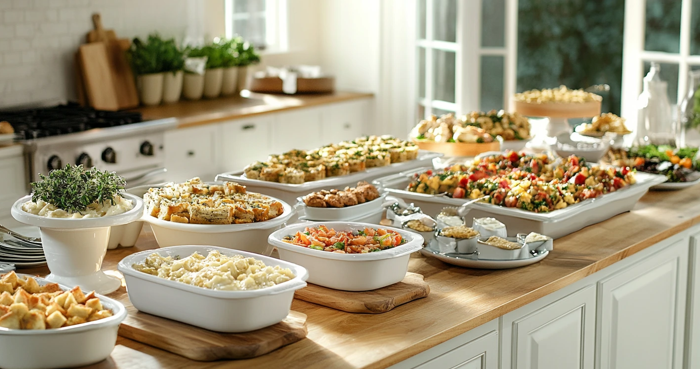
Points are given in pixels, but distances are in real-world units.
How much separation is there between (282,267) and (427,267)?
0.54 metres

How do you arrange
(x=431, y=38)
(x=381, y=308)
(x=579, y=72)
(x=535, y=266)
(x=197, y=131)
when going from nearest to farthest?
(x=381, y=308) < (x=535, y=266) < (x=197, y=131) < (x=431, y=38) < (x=579, y=72)

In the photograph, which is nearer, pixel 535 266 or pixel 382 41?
pixel 535 266

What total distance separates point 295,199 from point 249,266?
2.81 feet

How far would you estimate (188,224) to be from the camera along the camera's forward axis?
194cm

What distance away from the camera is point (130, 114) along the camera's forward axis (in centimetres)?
437

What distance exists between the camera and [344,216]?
7.20 ft

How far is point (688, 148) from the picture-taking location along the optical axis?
3.23 meters

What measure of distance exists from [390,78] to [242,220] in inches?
157

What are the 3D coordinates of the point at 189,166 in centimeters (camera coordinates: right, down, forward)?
(-91, -10, 454)

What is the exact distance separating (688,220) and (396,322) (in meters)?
1.28

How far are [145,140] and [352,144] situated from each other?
1.67 metres

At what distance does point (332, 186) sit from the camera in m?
2.53

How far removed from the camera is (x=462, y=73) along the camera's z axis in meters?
5.31

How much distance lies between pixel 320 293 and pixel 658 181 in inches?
57.8

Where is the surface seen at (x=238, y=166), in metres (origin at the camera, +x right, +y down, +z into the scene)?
(-0.67, -0.11, 4.83)

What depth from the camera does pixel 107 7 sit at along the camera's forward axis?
4.92 metres

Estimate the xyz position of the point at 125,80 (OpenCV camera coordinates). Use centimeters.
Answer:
(-139, -64, 493)

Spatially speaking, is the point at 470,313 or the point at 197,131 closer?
the point at 470,313

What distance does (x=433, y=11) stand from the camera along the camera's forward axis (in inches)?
216

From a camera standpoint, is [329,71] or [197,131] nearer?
[197,131]

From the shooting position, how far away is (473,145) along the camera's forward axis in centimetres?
324

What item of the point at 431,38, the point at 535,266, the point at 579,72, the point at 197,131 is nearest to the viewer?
the point at 535,266
